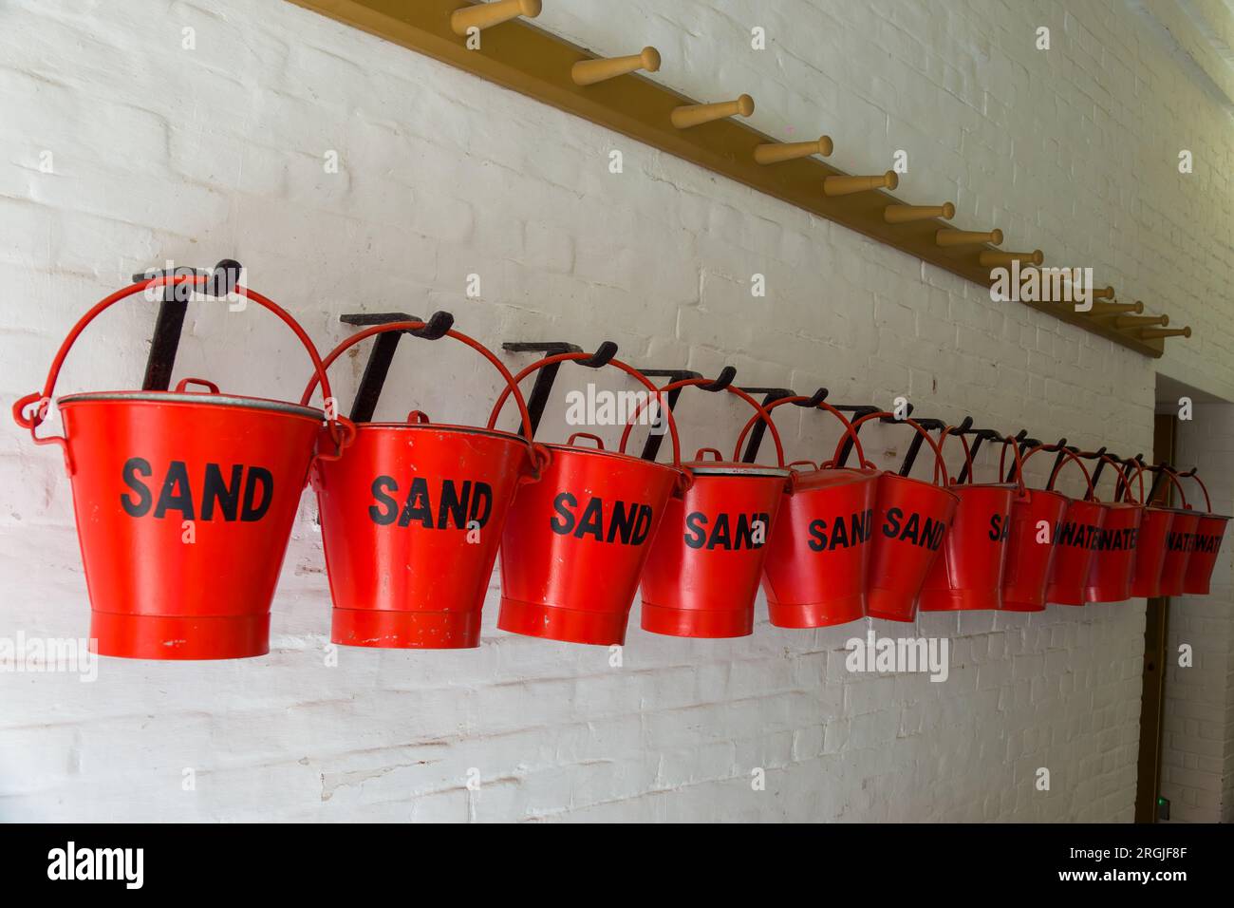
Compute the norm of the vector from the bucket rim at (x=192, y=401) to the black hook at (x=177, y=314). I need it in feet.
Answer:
0.9 feet
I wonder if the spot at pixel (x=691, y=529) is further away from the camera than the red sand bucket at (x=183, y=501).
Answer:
yes
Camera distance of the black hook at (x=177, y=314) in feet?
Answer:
5.5 feet
